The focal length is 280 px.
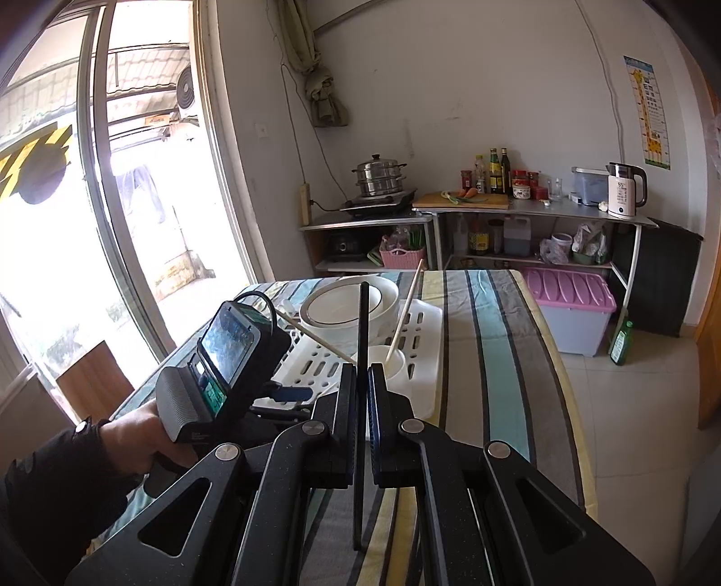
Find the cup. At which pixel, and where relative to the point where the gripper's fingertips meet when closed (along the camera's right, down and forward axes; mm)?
[394,363], offset (38, 30, 168)

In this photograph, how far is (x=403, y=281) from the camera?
1.945ft

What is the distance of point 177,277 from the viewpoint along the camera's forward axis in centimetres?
314.3

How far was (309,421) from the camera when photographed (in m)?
0.078

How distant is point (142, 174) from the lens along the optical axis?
1817mm

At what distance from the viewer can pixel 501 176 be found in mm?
1210

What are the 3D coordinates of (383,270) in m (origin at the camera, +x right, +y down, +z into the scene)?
(0.127, -0.160, 1.385)

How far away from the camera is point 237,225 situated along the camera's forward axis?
1.224 metres

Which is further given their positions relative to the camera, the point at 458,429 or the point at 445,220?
the point at 445,220

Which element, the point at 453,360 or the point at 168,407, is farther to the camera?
the point at 453,360

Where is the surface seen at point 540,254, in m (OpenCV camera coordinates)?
(0.959, -0.251, 1.216)

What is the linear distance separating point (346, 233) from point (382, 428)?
1.505 m

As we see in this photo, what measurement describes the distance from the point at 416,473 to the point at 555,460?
250 millimetres

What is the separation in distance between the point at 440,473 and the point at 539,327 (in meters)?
0.413

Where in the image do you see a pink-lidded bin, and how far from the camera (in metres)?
(572, 307), 0.945 metres

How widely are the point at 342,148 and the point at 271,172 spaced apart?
1.921 ft

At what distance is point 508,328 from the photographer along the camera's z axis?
1.281ft

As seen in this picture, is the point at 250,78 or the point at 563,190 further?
the point at 563,190

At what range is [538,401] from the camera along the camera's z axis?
26.2cm

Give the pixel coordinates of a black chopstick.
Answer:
(362, 325)
